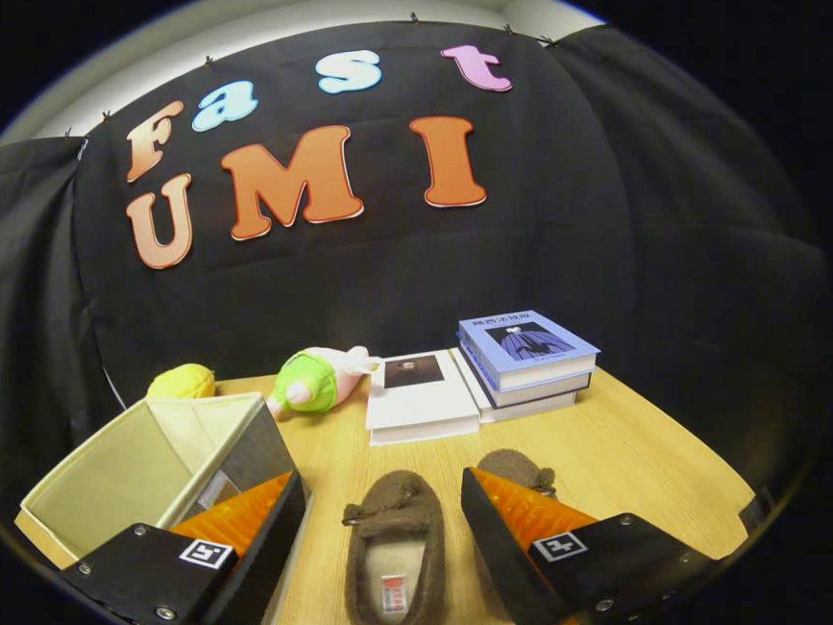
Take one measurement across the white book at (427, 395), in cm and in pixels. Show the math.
Real size ≈ 15.2 cm
Opposite edges: (367, 404), (467, 390)
Size in the image = √((467 - 367)² + (404 - 390)²) = 101 px
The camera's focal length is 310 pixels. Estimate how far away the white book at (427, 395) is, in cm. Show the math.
Distance from the camera = focal length · real size / size in the image = 310 · 15.2 / 101 = 46.7 cm
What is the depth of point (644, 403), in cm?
34.6
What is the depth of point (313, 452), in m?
0.41
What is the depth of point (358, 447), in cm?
41.7
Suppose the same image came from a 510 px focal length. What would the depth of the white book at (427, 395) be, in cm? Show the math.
Distance from the camera = focal length · real size / size in the image = 510 · 15.2 / 101 = 76.8 cm
